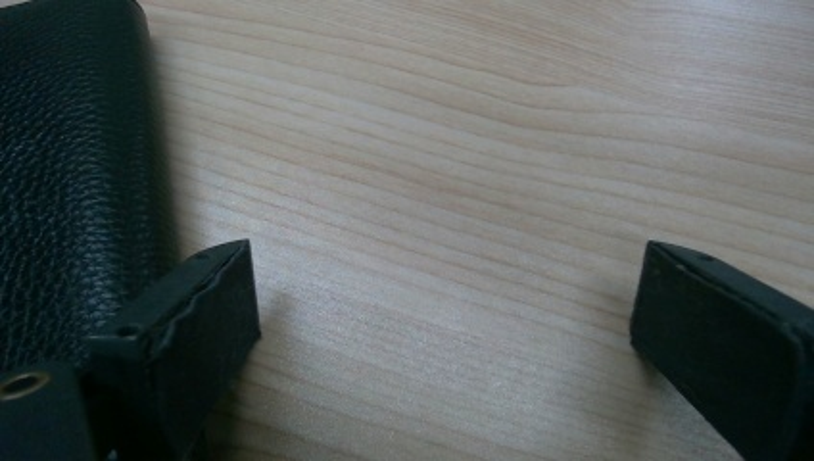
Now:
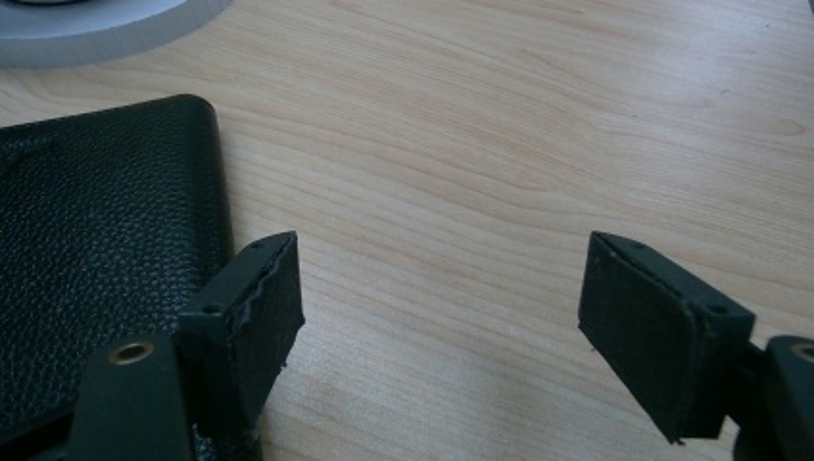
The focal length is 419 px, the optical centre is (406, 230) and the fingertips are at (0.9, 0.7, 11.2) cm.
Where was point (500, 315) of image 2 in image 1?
[508, 241]
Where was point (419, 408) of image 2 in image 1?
[407, 360]
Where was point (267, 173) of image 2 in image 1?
[214, 85]
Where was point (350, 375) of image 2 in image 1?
[320, 324]
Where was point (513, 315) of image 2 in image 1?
[526, 241]
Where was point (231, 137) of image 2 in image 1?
[168, 44]
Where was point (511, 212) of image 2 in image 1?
[521, 114]
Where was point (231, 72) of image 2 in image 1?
out of view
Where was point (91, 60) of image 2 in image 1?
out of view
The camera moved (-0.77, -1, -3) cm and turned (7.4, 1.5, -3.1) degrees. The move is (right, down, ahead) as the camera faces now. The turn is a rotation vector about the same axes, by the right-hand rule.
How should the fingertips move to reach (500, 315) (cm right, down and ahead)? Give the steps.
Same point in image 1: (508, 241)
Lens distortion: small, but the point shifts too little to triangulate reliably
Depth ≈ 13.7 cm
Right of the camera = (x - centre x) * depth / focal length = (500 - 406) * 13.7 / 419 = 3.1 cm
Down from the camera = (y - centre y) * depth / focal length = (315 - 230) * 13.7 / 419 = 2.8 cm
From the fingertips = (right, down, depth) - fingertips = (3.1, 2.8, 13.7) - (0.9, 0.7, 11.2) = (2.2, 2.1, 2.5) cm
Between the fingers? no
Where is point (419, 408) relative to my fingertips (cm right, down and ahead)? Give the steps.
Same point in image 1: (407, 360)
Lens distortion: small
Without the rotation = (407, 360) rotated by (-7.4, -1.5, 3.1) degrees = (387, 422)
Parallax in x = 387 - 419 = -32 px
Pixels from centre = 387 - 406 = -19 px
Depth = (focal length * move right - pixels from centre * move ahead) / parallax = (419 * (-0.77) - (-19) * (-3)) / (-32) = (-322.63 - 57) / (-32) = -379.63 / (-32) = 11.9 cm
Right of the camera = (x - centre x) * depth / focal length = (419 - 406) * 11.9 / 419 = 0.4 cm
Down from the camera = (y - centre y) * depth / focal length = (408 - 230) * 11.9 / 419 = 5.1 cm
From the fingertips = (right, down, depth) - fingertips = (0.4, 5.1, 11.9) - (0.9, 0.7, 11.2) = (-0.5, 4.4, 0.7) cm
Between the fingers? no
